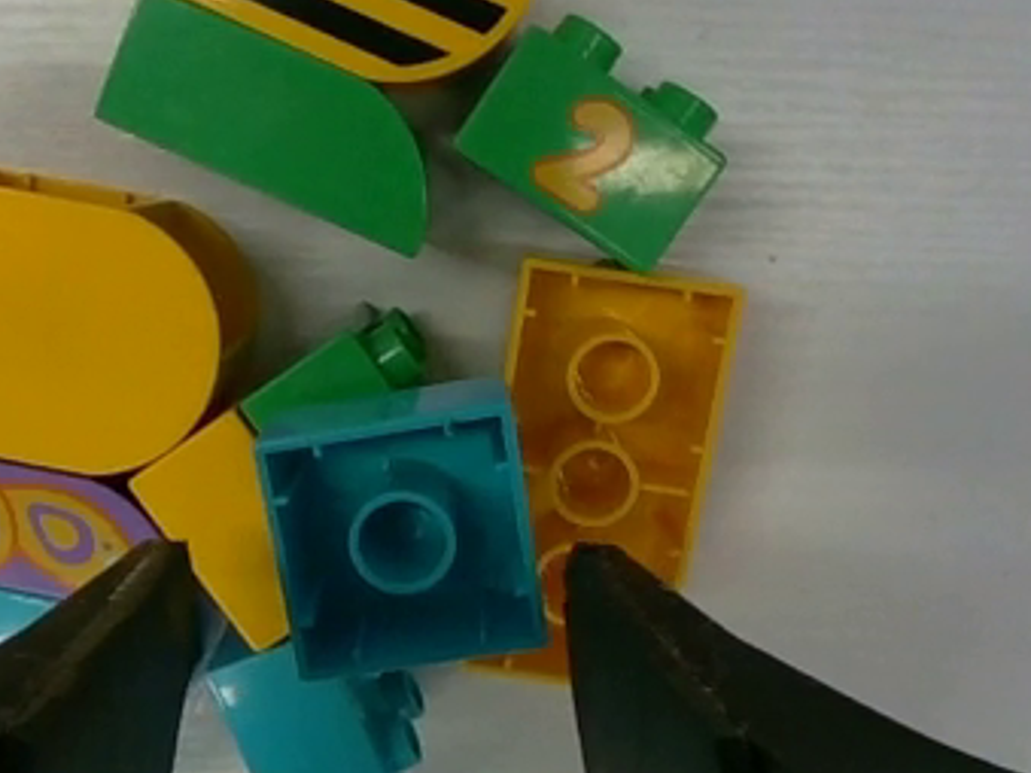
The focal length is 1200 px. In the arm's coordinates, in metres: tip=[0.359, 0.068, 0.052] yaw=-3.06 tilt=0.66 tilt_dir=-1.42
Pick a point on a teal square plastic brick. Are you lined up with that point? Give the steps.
Teal square plastic brick: pixel (393, 494)
Where the gripper would land if lowered straight down: (373, 567)
Error right in the picture ~ 0.003 m
Error up in the picture ~ 0.010 m
Picture right, in the arm's axes = (cos(yaw), sin(yaw)) = (cos(-3.06), sin(-3.06)) = (-0.997, -0.082)
Picture up, in the arm's axes = (-sin(yaw), cos(yaw)) = (0.082, -0.997)
Move = error right * picture right + error up * picture up = 0.003 * (-0.997, -0.082) + 0.010 * (0.082, -0.997) = (-0.002, -0.010) m
New position = tip + move = (0.359, 0.068) + (-0.002, -0.010) = (0.357, 0.058) m
Length of the move = sqrt((-0.002)**2 + (-0.010)**2) = 0.010 m
Lined up (within 0.02 m)? 0.010 < 0.02, so yes
